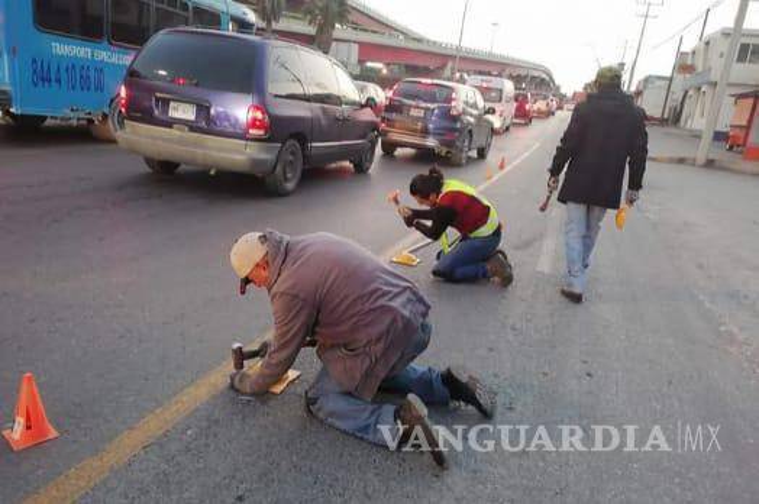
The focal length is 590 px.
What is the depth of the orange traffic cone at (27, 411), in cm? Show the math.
Opposite edges: (24, 373), (52, 439)
Real span ≈ 30.1 cm
Span in pixels = √((52 - 24)² + (439 - 373)²) = 72 px
Distance = focal length × real span / span in pixels = 590 × 30.1 / 72 = 246.7 cm
